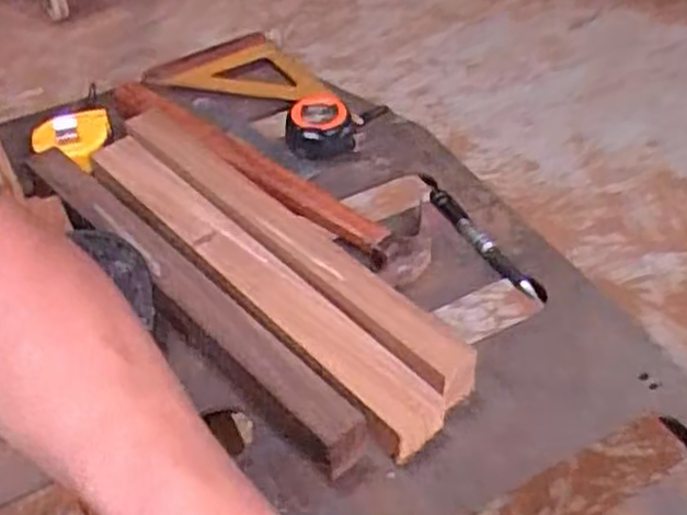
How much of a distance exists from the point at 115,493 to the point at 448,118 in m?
1.861

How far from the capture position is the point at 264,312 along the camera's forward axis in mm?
581

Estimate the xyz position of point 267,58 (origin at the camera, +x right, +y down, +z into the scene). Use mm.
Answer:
(-80, -211, 856)

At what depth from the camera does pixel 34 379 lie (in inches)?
12.77

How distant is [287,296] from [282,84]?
12.24 inches

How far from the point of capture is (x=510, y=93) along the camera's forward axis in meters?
2.023

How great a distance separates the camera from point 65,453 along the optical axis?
1.046 feet

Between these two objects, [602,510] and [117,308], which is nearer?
[117,308]

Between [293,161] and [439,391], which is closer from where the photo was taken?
[439,391]

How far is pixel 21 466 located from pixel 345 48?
2.028 meters

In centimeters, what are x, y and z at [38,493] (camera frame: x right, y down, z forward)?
(-18.8, 14.6, 50.1)

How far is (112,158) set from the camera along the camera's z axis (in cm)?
70.0

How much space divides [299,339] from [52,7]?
8.234 ft

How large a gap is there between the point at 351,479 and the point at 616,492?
16.4 centimetres

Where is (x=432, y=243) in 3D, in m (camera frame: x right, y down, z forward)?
(0.069, -0.011, 0.635)

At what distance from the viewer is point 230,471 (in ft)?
1.094

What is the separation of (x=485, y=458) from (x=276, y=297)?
18.4cm

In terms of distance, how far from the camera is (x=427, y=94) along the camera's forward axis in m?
2.257

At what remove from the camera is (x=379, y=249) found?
2.068ft

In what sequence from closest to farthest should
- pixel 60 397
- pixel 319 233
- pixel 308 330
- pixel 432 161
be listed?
pixel 60 397 → pixel 308 330 → pixel 319 233 → pixel 432 161

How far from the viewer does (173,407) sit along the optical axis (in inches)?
13.30

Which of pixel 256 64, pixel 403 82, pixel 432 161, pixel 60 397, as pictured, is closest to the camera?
pixel 60 397

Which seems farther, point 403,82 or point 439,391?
point 403,82
